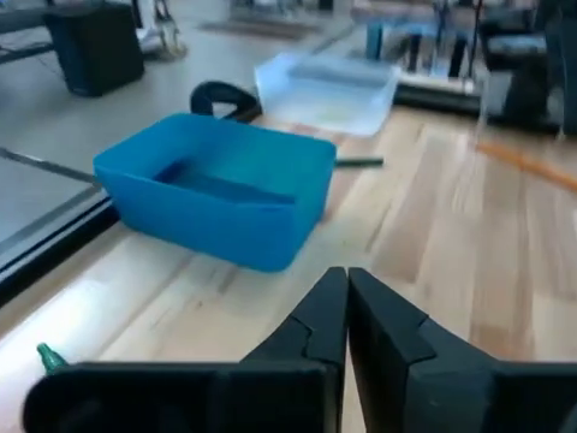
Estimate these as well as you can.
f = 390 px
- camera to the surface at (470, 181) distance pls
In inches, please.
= 17.0
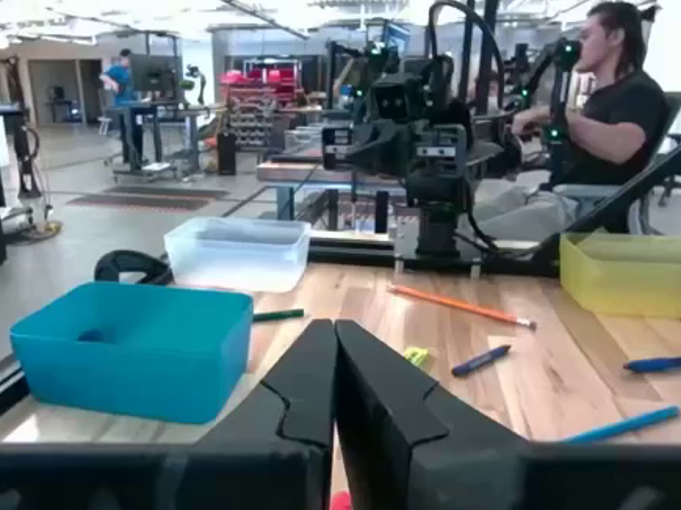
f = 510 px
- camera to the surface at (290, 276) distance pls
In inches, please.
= 26.4
